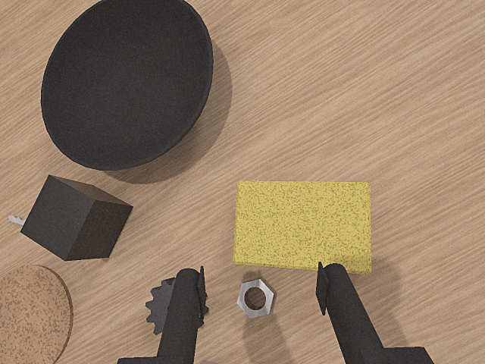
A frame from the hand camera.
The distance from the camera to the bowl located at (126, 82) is 0.314 metres.
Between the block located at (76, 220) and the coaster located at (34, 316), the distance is 0.125 metres.
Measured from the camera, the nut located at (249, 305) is 0.242 metres away.
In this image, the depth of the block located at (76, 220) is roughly 0.243 metres.
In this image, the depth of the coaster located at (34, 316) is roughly 0.292 metres.
